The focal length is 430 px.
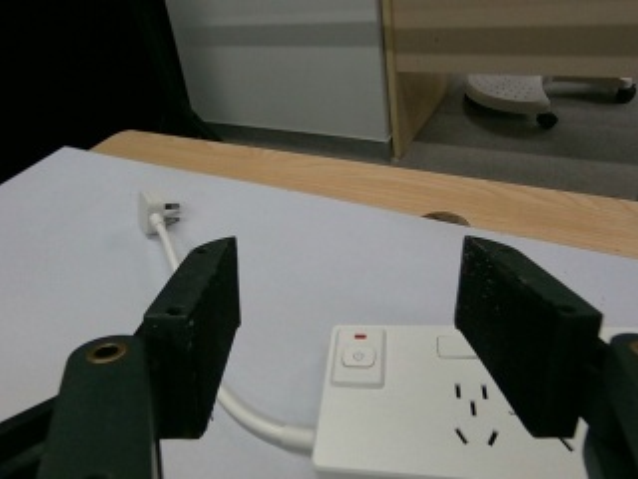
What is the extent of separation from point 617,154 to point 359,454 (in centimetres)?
164.6

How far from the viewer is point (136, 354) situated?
64 mm

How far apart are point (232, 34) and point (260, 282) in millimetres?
1493

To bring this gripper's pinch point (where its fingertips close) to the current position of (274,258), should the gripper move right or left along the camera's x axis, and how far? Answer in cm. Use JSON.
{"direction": "left", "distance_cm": 4.4}

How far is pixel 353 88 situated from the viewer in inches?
59.40

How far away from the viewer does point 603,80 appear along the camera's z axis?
1780 millimetres

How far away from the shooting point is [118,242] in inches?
16.40

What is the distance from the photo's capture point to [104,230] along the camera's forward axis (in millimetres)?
437

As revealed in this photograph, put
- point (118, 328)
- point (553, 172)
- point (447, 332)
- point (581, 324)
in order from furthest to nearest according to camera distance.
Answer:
point (553, 172)
point (118, 328)
point (447, 332)
point (581, 324)

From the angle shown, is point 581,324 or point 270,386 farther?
point 270,386

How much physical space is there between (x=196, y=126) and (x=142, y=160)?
1.060 metres

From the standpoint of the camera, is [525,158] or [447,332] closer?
[447,332]

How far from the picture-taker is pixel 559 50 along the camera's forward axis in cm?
121.8

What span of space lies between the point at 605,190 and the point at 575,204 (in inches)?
45.67

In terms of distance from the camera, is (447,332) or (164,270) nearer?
(447,332)

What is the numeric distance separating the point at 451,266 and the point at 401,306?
2.07 inches

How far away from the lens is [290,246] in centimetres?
37.0

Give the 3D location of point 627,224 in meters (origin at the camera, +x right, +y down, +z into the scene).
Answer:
(0.249, -0.012, 0.353)

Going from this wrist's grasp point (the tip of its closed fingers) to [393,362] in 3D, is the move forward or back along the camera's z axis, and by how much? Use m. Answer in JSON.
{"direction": "forward", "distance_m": 0.125}

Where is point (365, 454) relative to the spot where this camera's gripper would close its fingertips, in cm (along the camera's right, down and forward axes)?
(1.5, 9.5, 9.2)

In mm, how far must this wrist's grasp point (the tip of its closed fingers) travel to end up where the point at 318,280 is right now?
221

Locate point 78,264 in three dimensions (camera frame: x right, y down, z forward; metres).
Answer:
(-0.226, 0.023, 0.401)

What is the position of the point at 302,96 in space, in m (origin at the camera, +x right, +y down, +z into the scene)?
(-0.064, -0.533, 1.619)

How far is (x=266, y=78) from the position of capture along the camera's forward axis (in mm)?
1638

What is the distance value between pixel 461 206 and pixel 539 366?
1.143 feet

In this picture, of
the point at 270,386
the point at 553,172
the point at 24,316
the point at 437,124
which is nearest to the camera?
the point at 270,386

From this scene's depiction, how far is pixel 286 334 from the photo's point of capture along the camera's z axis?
29.7cm
